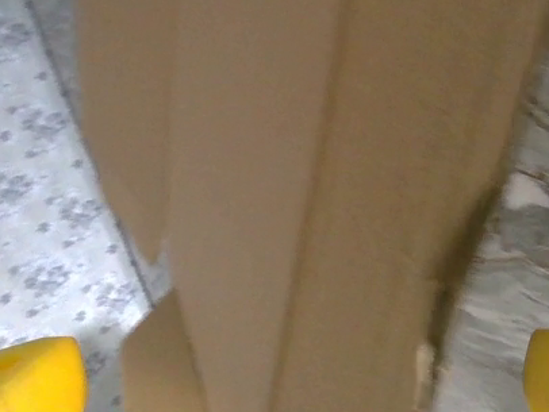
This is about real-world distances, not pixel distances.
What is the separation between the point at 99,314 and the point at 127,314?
0.120 feet

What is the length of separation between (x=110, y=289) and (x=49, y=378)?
62.7 centimetres

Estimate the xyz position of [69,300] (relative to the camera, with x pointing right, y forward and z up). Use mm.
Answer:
(-246, 658, -113)

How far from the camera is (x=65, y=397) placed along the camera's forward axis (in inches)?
3.67

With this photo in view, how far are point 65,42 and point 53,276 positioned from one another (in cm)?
27.5

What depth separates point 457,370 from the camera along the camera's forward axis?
31.3 centimetres

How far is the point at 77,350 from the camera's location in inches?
3.79

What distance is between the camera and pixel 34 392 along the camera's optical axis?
8.3 cm

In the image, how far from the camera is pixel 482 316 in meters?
0.282

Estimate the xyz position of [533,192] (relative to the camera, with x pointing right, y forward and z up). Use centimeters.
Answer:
(11.5, 23.0, 0.6)

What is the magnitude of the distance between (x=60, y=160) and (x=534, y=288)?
573 mm

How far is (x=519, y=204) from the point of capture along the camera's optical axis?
23.7cm

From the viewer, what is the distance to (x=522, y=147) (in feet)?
0.740

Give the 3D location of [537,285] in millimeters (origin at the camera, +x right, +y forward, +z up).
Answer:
(125, 248, -38)

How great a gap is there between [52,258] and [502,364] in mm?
532

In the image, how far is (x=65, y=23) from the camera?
1.831 ft

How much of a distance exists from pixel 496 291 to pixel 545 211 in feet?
0.186

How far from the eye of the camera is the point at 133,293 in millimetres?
704
